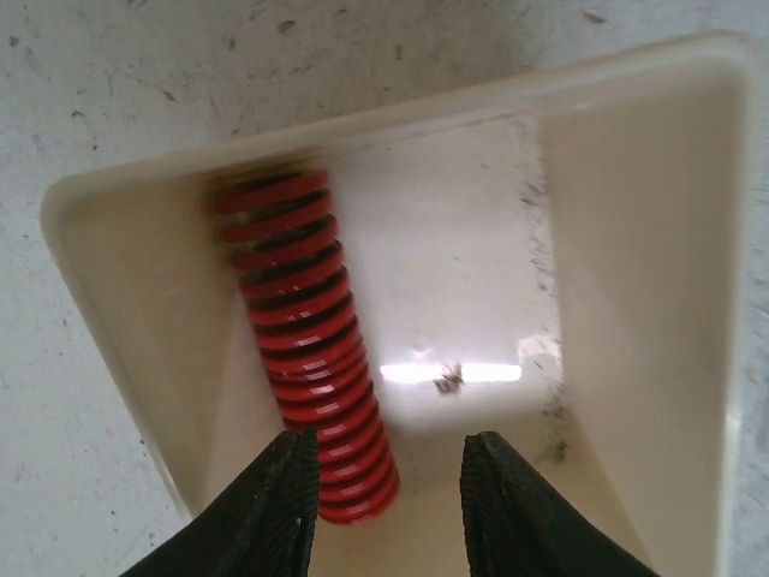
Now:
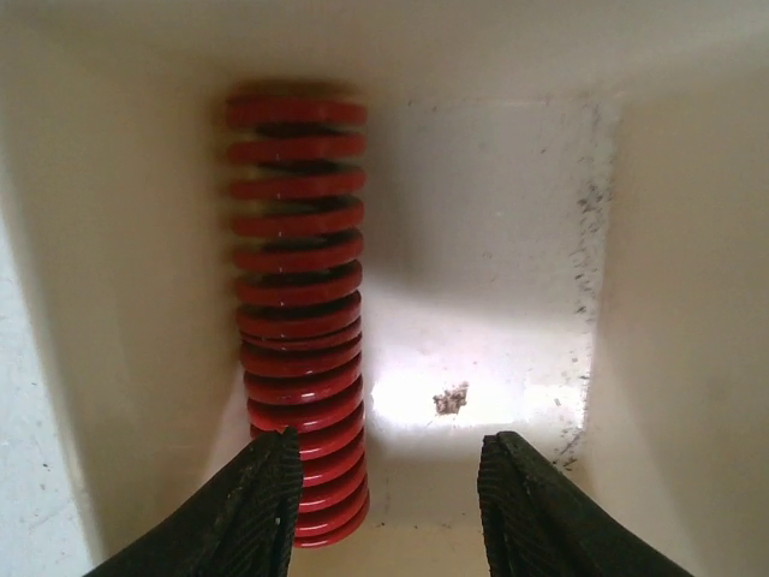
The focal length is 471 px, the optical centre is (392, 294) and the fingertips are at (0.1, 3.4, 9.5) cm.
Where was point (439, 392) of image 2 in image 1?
[438, 377]
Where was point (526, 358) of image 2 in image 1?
[505, 335]
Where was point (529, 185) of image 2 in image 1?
[476, 198]
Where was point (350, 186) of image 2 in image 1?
[328, 238]
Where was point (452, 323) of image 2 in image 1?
[438, 319]
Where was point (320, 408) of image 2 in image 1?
[342, 417]
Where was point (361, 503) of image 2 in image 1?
[392, 482]
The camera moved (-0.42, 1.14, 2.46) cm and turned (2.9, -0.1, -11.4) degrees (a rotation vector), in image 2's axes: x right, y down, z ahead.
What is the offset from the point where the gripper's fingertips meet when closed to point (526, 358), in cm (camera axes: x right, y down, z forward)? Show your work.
In image 1: (505, 335)
Lens distortion: small
Without the rotation = (505, 335) rotated by (-2.9, 0.1, 11.4) degrees = (494, 381)
Disparity in x = 494 − 526 = -32 px
Pixels from centre = 494 − 392 = 102 px
Depth = (focal length × move right − pixels from centre × move ahead) / disparity = (471 × (-0.42) − 102 × 2.46) / (-32) = (-197.82 − 250.92) / (-32) = -448.74 / (-32) = 14.0 cm
Right of the camera = (x − centre x) × depth / focal length = (526 − 392) × 14.0 / 471 = 4.0 cm
Down from the camera = (y − centre y) × depth / focal length = (358 − 294) × 14.0 / 471 = 1.9 cm
Offset = (right, down, depth) − fingertips = (4.0, 1.9, 14.0) − (0.1, 3.4, 9.5) = (3.9, -1.5, 4.5) cm
Between the fingers? no
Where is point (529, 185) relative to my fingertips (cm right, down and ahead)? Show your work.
In image 1: (476, 198)
Lens distortion: small
Without the rotation = (476, 198) rotated by (-2.9, 0.1, 11.4) degrees = (491, 241)
Disparity in y = 241 − 185 = 56 px
Pixels from centre = 241 − 294 = -53 px
Depth = (focal length × move down − pixels from centre × move ahead) / disparity = (471 × 1.14 − (-53) × 2.46) / 56 = (536.94 − (-130.38)) / 56 = 667.32 / 56 = 11.9 cm
Right of the camera = (x − centre x) × depth / focal length = (529 − 392) × 11.9 / 471 = 3.5 cm
Down from the camera = (y − centre y) × depth / focal length = (185 − 294) × 11.9 / 471 = -2.8 cm
Offset = (right, down, depth) − fingertips = (3.5, -2.8, 11.9) − (0.1, 3.4, 9.5) = (3.4, -6.2, 2.4) cm
Between the fingers? no
